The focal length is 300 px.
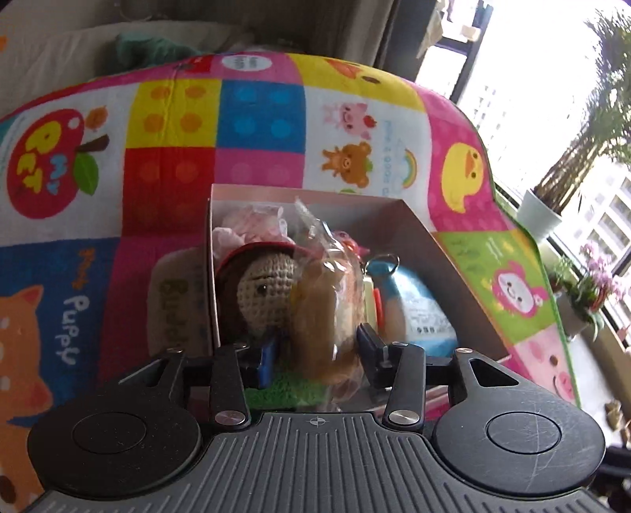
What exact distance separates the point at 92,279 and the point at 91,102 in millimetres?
203

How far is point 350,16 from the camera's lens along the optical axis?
1.723 feet

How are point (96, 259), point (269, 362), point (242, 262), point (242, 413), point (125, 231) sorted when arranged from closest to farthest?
point (242, 413) → point (269, 362) → point (242, 262) → point (96, 259) → point (125, 231)

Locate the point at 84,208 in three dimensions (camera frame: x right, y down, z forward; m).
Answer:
(-0.235, -0.053, 0.226)

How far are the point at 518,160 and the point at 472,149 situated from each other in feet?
6.72

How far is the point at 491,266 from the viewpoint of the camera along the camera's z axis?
37.6cm

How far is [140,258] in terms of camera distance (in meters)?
0.23

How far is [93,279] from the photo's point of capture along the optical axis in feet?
0.66

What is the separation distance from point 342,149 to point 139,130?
0.23 m

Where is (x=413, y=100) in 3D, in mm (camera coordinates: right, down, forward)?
(146, -242, 384)

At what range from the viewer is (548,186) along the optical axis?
130.0 cm

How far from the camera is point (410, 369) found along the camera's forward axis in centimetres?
8.3

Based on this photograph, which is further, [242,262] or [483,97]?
[483,97]

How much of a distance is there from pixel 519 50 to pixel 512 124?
67.3 centimetres

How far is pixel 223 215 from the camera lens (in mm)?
239

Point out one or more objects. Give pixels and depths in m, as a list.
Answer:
- pink box [465, 292]: 0.218 m
- wrapped bread roll [327, 299]: 0.123 m
- blue packet [417, 308]: 0.195 m
- crochet doll [264, 287]: 0.172 m

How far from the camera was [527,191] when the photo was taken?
1.40m
